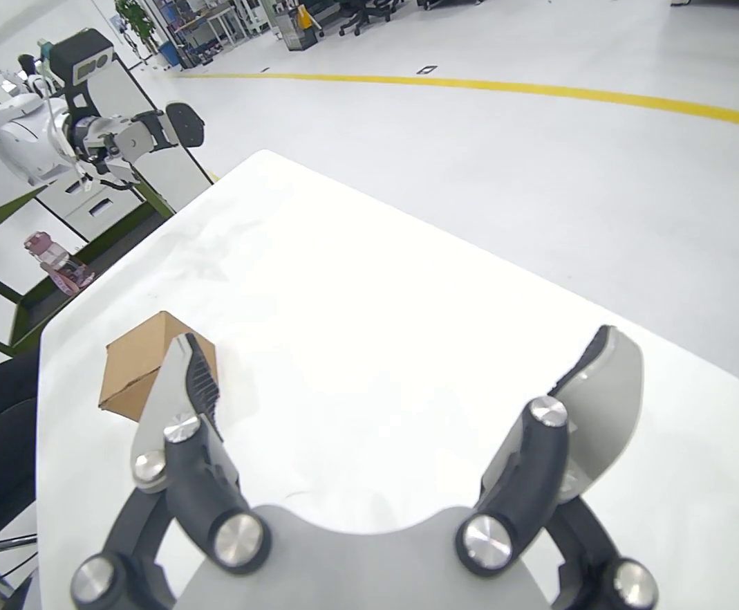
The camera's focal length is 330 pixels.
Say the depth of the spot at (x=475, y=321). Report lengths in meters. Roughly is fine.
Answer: 0.31
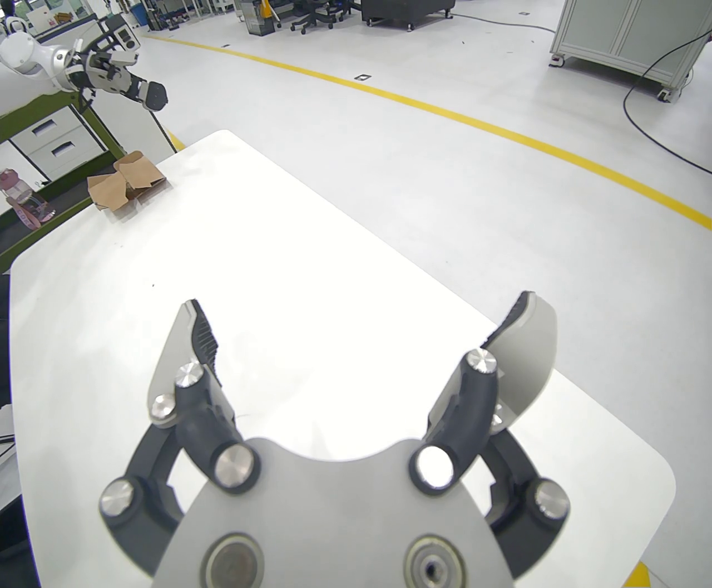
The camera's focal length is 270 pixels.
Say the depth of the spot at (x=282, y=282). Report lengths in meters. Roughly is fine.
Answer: 0.40
